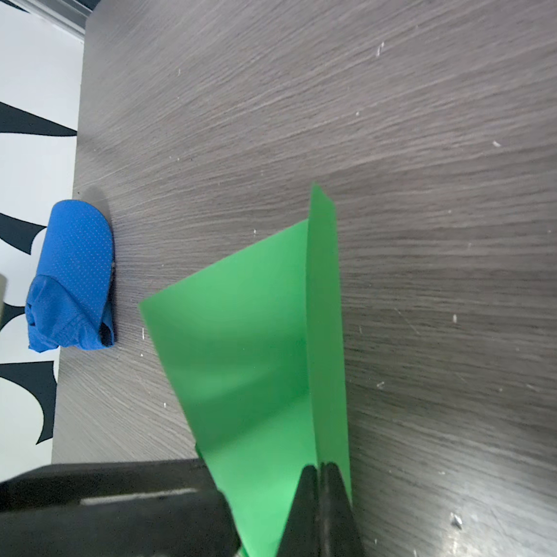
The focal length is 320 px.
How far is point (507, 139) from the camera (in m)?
0.120
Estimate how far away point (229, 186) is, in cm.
22.3
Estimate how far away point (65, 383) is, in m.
0.417
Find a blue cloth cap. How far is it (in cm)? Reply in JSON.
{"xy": [69, 311], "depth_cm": 31.7}
